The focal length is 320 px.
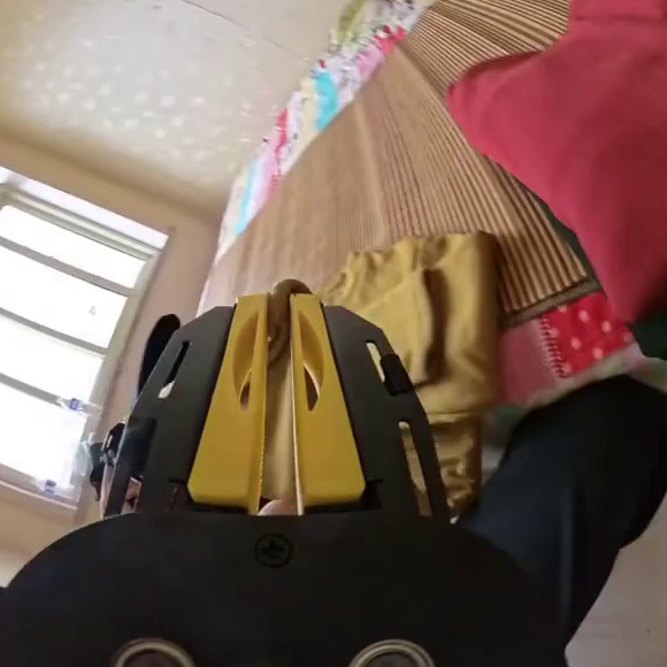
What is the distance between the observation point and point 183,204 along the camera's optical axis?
1987mm

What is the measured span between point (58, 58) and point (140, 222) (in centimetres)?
121.6

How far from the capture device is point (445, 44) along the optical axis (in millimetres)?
443

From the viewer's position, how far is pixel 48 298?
1.49 m

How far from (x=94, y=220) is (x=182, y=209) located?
0.65 metres

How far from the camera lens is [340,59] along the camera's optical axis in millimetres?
970

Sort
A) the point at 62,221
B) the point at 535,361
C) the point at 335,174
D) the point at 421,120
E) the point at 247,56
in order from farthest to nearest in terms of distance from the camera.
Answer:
the point at 62,221 > the point at 247,56 > the point at 335,174 > the point at 421,120 > the point at 535,361

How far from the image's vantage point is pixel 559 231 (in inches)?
9.60

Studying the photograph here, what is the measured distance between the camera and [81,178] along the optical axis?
159.4 cm

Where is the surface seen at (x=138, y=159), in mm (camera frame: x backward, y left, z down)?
(-1625, 1226, -1121)

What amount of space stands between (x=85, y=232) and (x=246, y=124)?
1369 millimetres

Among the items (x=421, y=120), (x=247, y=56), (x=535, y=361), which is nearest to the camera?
(x=535, y=361)

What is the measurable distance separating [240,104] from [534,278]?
173.3 centimetres

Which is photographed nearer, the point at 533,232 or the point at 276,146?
the point at 533,232

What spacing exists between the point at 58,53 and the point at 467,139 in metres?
2.16

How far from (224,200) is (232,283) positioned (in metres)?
1.21

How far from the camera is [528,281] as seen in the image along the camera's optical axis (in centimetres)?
25.9

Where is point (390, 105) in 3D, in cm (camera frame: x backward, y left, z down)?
(-56.0, -13.5, -45.7)

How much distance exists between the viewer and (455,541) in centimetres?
5.2

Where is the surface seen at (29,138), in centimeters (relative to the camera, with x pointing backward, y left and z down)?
(-130.1, 206.9, -134.6)

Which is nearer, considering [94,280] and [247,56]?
[247,56]

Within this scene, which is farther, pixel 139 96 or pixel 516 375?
pixel 139 96

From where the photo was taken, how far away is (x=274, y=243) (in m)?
0.87
